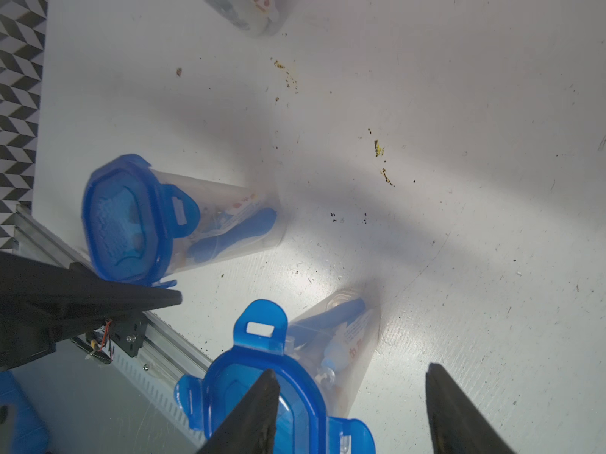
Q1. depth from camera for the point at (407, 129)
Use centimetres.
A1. It's about 23.0 centimetres away.

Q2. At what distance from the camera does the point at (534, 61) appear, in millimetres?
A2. Close to 182 millimetres.

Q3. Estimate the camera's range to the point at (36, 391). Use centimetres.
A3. Estimated at 59.5 centimetres.

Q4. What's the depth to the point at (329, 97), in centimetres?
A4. 26.6 centimetres from the camera.

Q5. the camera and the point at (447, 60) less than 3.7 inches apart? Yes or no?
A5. no

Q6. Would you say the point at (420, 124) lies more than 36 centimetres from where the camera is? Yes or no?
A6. no

